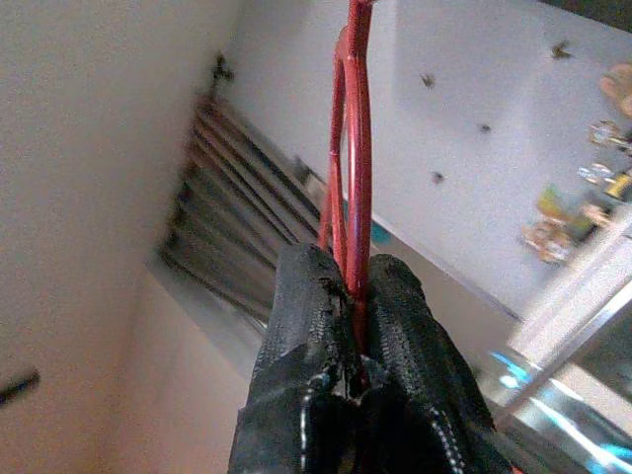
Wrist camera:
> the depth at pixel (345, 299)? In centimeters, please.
6.8 cm.
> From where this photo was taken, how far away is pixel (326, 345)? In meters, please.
0.060 m.
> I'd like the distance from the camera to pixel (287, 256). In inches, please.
3.3 in.
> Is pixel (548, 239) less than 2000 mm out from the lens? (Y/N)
Y.
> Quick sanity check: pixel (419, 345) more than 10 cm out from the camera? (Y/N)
N.
